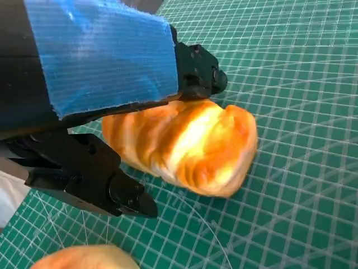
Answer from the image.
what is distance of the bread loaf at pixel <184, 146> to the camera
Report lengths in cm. 11.7
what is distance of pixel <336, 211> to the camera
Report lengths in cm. 11.8
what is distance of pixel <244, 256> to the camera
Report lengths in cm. 12.2
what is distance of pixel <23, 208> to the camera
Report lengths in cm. 19.7
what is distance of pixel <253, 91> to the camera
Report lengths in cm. 17.6
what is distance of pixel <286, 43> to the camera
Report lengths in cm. 18.9
